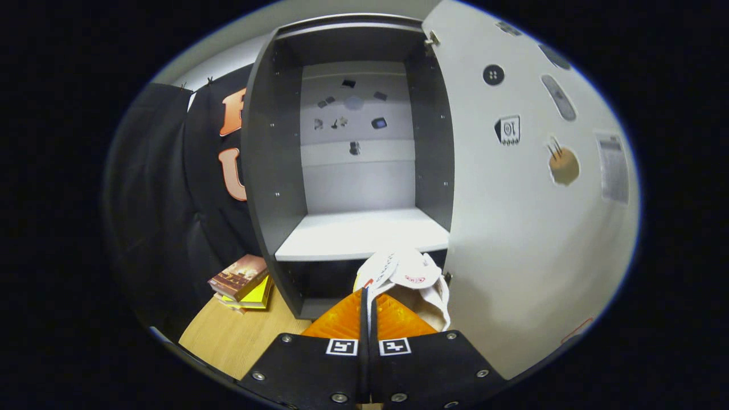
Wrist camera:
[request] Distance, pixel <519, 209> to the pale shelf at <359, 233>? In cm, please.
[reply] My estimate is 28.6 centimetres.
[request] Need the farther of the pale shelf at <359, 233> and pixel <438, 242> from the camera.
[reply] That would be the pale shelf at <359, 233>.
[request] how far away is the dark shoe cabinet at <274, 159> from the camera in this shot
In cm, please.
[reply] Its depth is about 30.8 centimetres.
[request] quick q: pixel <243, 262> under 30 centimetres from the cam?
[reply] Nope
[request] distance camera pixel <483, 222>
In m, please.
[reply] 0.214 metres or so.
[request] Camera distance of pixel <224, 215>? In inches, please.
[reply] 27.2 inches or so.
